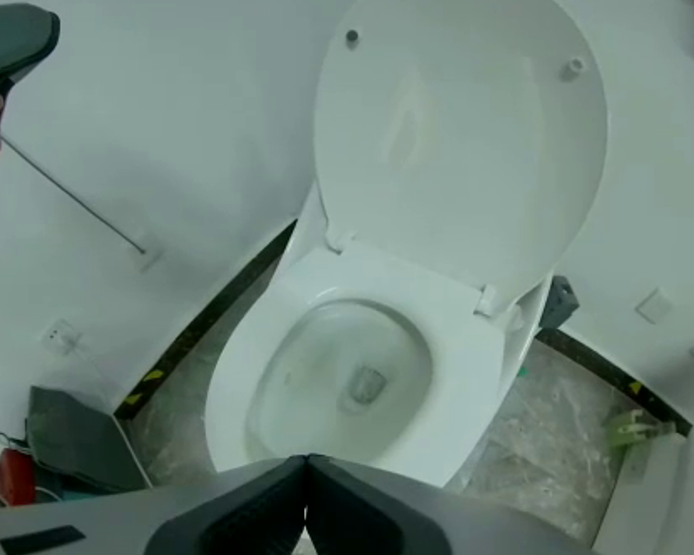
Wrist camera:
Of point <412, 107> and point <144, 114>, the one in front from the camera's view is point <412, 107>.
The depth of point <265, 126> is 82.9 cm.
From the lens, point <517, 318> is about 32.5 cm away.
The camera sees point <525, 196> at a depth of 28.1 cm.
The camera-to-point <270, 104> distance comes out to 78.1 cm.
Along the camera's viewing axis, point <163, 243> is 62.5 cm out.
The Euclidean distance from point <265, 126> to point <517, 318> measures 93.6 cm.
